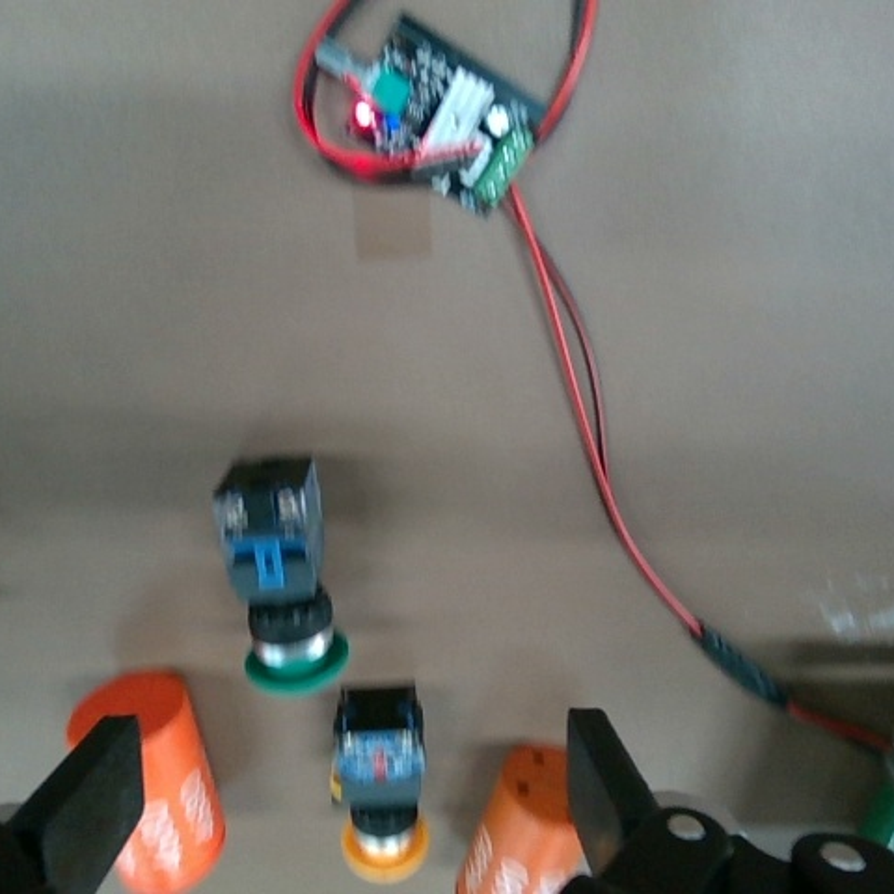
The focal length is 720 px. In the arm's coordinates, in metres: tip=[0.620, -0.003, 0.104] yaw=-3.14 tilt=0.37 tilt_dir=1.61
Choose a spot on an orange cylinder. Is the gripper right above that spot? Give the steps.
Orange cylinder: pixel (172, 848)
Going straight down, the gripper lands at: (370, 488)
Error right in the image ≈ -0.084 m
Error up in the image ≈ -0.137 m
Image right, in the arm's axes = (cos(yaw), sin(yaw)) = (cos(-3.14), sin(-3.14)) = (-1.000, -0.002)
Image up, in the arm's axes = (-sin(yaw), cos(yaw)) = (0.002, -1.000)
Move = error right · image right + error up · image up = -0.084 · (-1.000, -0.002) + (-0.137) · (0.002, -1.000) = (0.084, 0.137) m
New position = tip + move = (0.620, -0.003) + (0.084, 0.137) = (0.704, 0.134) m
Length of the move = √(0.084² + 0.137²) = 0.161 m
Lined up (within 0.02 m)? 0.161 ≥ 0.02, so no
